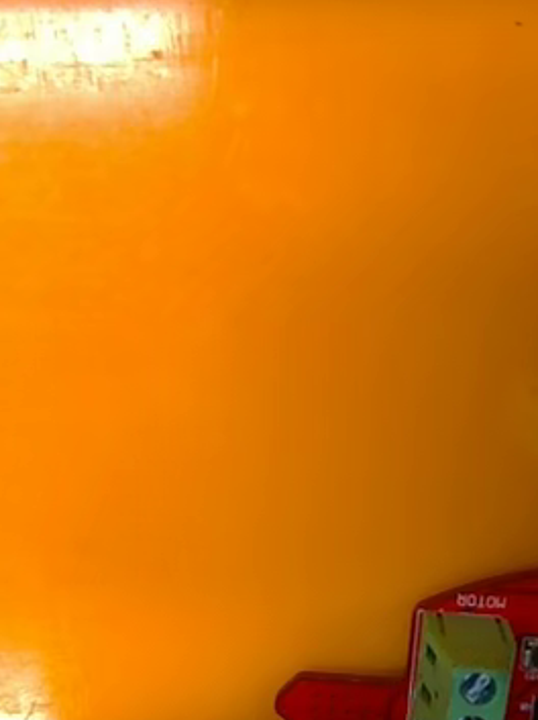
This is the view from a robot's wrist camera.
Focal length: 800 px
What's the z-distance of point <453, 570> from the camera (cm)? Approximately 9.5 cm.
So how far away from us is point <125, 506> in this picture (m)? I'd say 0.094 m.
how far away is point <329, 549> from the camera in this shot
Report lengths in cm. I'd say 9.5 cm.
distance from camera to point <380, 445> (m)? It's about 0.091 m away.
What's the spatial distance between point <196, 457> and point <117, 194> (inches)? Straight line: 1.2 in.
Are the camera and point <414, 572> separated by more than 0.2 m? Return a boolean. false
